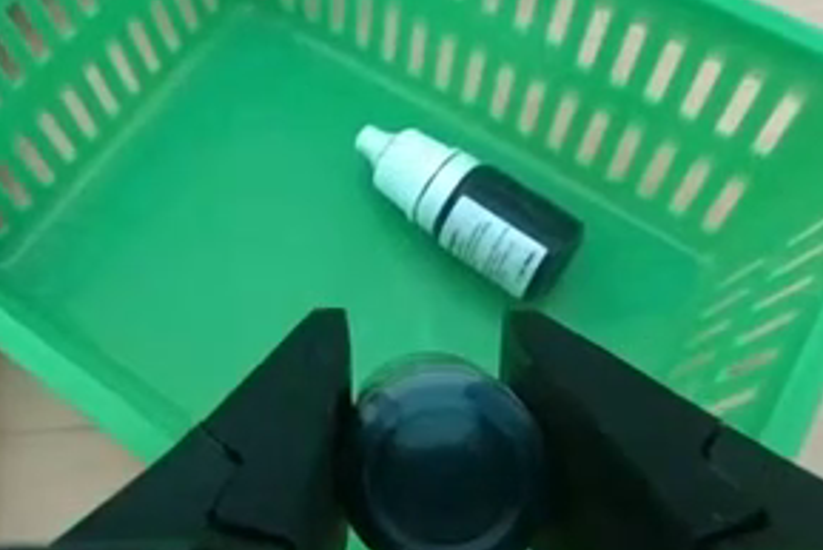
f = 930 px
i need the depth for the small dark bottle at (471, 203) 17.8 centimeters
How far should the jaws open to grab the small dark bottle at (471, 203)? 1.7 centimeters
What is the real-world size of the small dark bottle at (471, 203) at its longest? 5.1 centimeters
